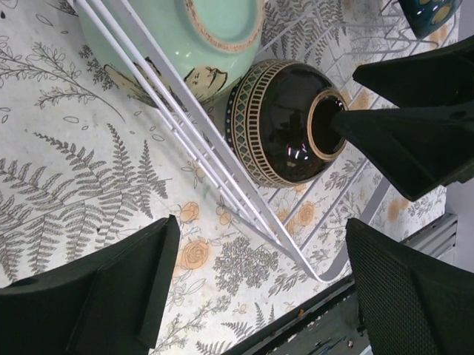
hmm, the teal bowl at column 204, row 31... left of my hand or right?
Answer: To reach the teal bowl, the hand has to go left.
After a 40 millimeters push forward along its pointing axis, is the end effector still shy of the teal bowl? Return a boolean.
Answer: true
